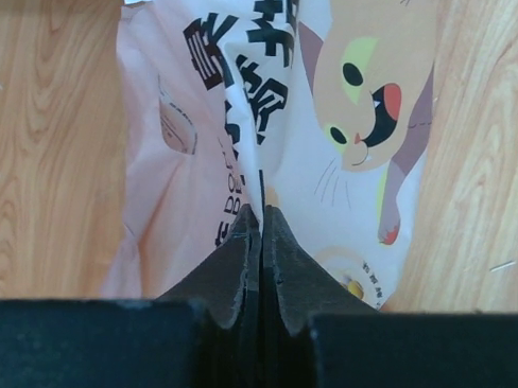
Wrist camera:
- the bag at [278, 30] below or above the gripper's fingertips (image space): above
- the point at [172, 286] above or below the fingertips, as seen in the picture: below
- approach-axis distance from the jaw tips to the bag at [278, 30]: 3 centimetres
